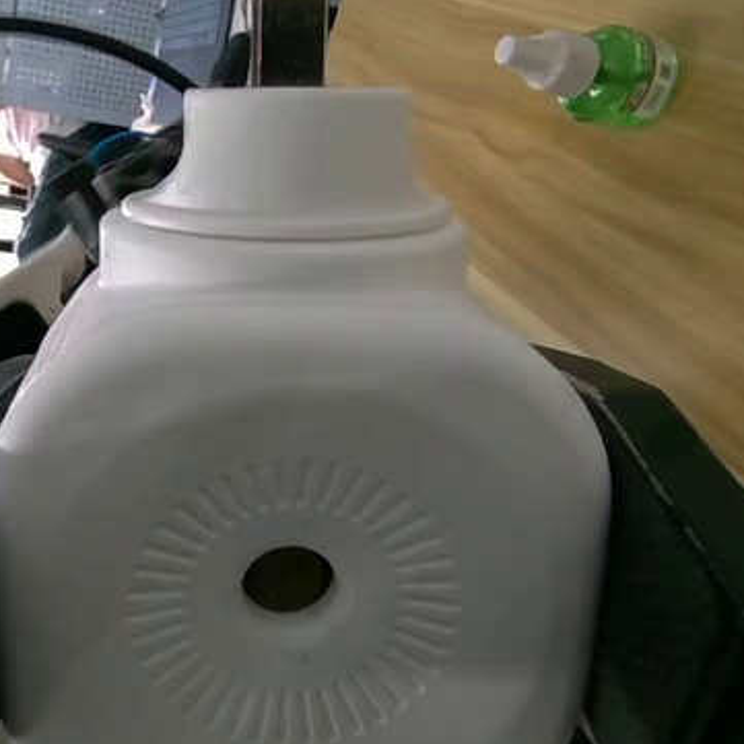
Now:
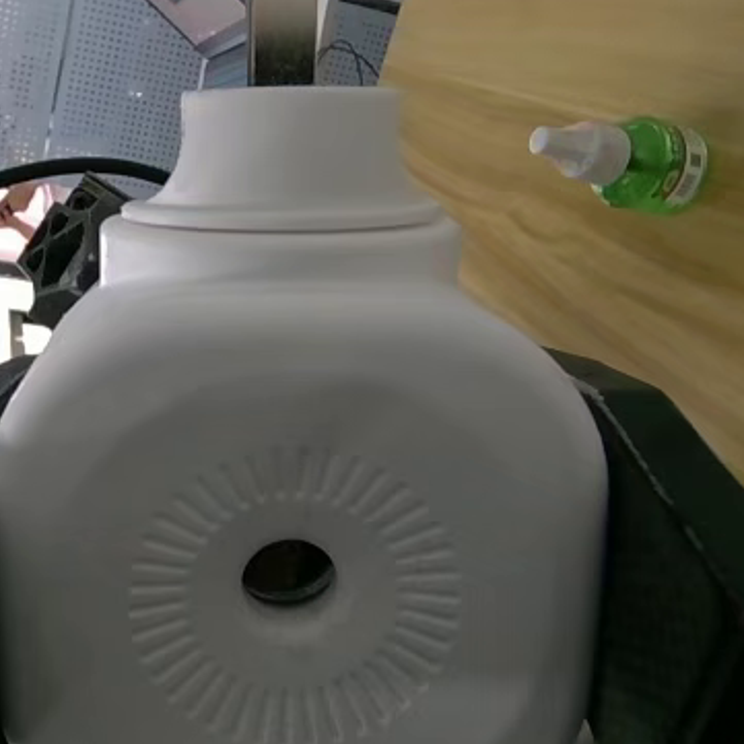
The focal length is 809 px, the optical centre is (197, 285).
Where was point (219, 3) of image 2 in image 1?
out of view
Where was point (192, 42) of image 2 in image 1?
out of view
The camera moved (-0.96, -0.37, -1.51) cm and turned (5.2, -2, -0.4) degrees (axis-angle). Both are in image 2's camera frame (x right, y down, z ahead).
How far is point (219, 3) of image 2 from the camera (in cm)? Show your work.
Match in image 1: out of view, so can't triangulate
Estimated depth ≈ 111.6 cm
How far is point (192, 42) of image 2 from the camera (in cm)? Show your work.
Match in image 1: out of view, so can't triangulate
Estimated depth ≈ 128.8 cm
